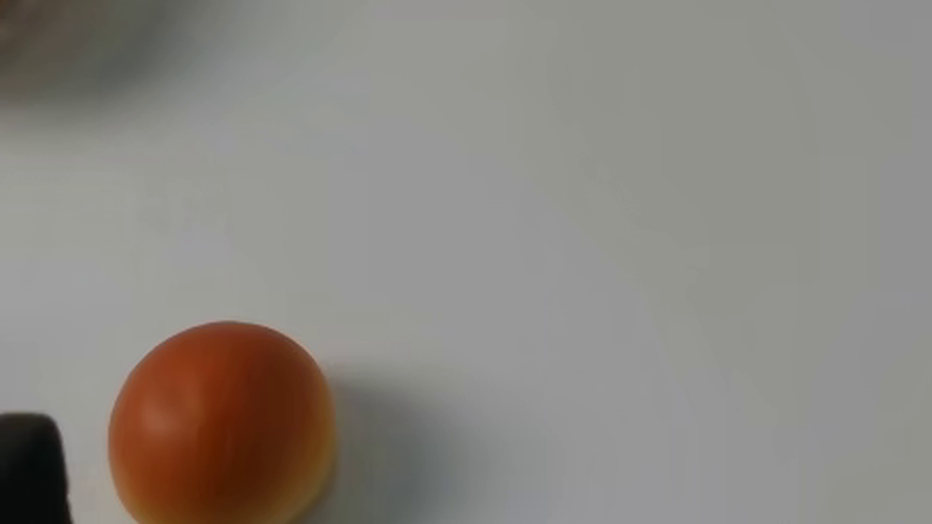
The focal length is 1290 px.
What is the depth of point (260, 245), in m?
0.464
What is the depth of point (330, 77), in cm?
51.7
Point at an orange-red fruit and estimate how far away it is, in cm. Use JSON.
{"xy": [223, 418], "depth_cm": 35.3}
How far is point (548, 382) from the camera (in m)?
0.425
